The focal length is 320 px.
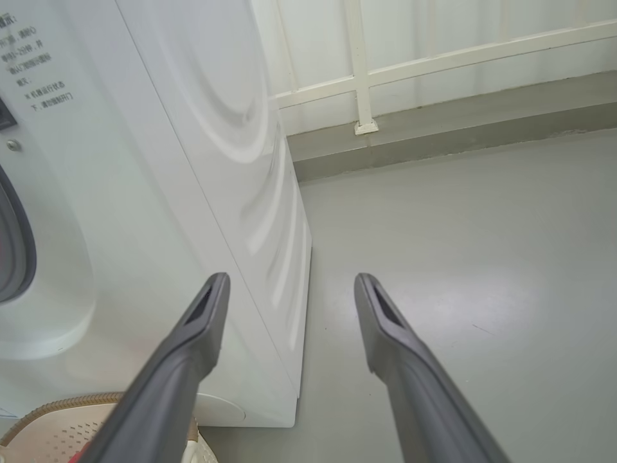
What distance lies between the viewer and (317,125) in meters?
1.243

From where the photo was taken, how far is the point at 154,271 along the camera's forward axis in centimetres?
24.9

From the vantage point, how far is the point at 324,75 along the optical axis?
1120mm

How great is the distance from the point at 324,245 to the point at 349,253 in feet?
0.249

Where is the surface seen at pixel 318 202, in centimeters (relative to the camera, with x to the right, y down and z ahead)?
(2.6, -8.8, 98.8)

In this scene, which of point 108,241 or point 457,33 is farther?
point 457,33

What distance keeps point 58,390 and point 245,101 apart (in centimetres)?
47.9

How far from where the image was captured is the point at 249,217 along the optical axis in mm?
365

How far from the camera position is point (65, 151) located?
189 mm

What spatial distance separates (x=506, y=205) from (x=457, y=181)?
163 mm

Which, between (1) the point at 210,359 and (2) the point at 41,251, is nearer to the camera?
(1) the point at 210,359

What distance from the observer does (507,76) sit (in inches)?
45.31

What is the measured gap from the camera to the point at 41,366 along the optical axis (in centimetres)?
35.9

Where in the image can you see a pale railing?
[359,71]

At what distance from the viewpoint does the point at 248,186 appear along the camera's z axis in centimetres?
37.6

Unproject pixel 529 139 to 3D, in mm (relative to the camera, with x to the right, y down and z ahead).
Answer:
(646, -267, 996)

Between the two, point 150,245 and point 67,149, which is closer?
point 67,149

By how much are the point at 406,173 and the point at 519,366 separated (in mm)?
654
